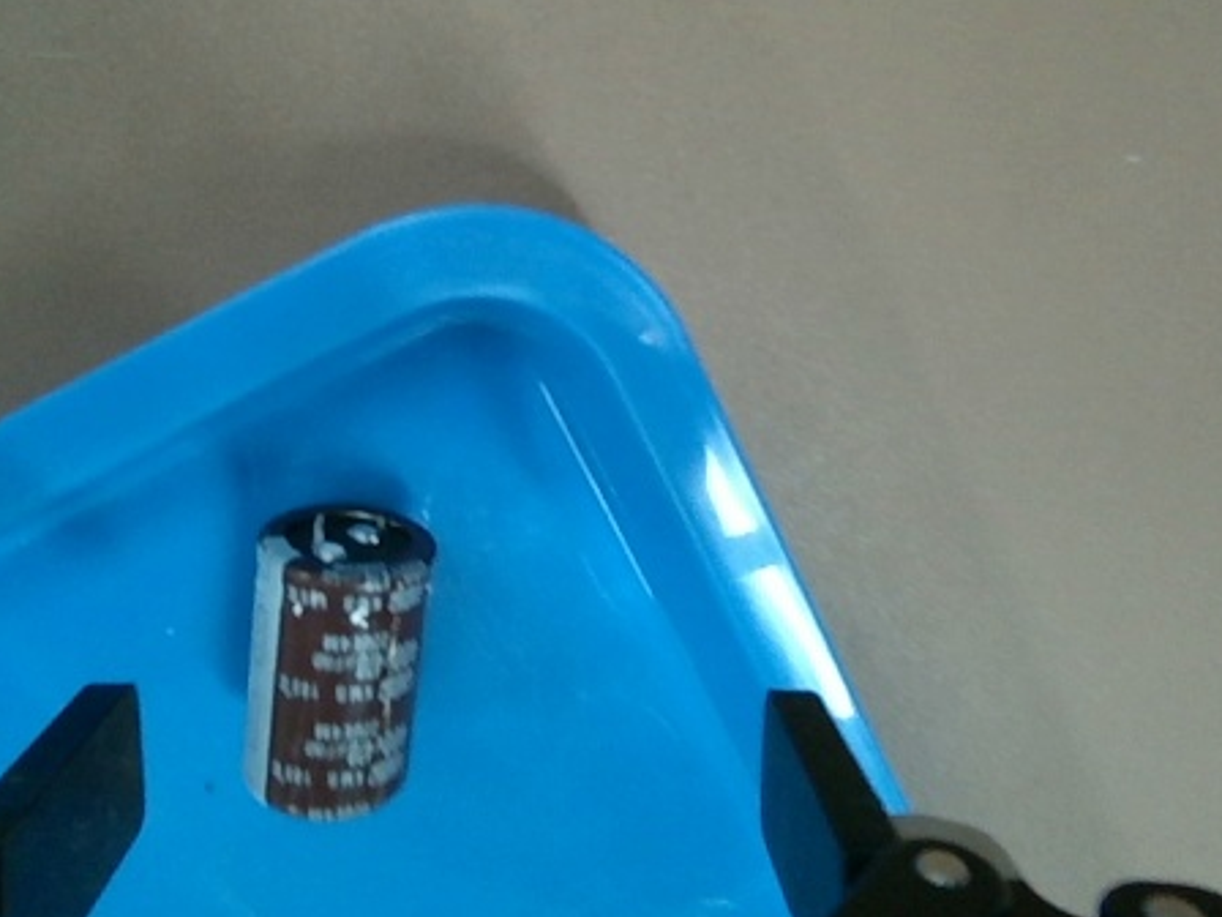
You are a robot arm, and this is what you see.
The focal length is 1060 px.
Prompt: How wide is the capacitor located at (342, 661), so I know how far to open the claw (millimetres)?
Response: About 27 mm.

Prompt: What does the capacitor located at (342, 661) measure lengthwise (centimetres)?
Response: About 5.2 cm.

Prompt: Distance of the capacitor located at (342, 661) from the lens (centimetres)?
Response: About 16.9 cm.

